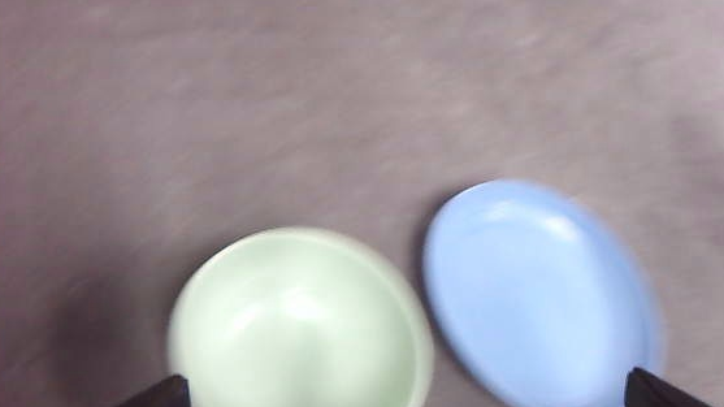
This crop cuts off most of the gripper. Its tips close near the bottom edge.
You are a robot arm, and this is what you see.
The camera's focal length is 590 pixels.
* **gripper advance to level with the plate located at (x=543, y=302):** 0.315 m.
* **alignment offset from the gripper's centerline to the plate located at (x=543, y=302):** Right: 0.104 m, down: 0.133 m.
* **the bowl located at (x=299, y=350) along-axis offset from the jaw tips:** 0.215 m.
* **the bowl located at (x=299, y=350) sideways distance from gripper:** Left: 0.070 m.
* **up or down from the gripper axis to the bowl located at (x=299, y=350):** Down.
